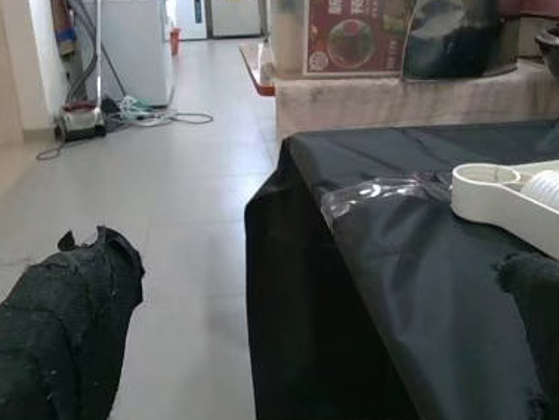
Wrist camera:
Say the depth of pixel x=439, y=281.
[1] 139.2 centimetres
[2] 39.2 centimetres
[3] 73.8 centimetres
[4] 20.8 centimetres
[2] 39.2 centimetres
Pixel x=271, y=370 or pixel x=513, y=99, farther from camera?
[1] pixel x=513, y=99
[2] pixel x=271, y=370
[1] pixel x=513, y=99
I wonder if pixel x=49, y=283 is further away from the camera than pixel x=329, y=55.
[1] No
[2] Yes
[1] No
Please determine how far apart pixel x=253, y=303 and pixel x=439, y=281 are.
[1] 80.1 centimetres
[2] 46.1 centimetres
[2] 46.1 centimetres
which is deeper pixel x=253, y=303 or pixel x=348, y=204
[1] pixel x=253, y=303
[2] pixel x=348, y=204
[1] pixel x=253, y=303
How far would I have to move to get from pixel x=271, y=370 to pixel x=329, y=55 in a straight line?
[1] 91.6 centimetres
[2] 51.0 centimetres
[2] 51.0 centimetres
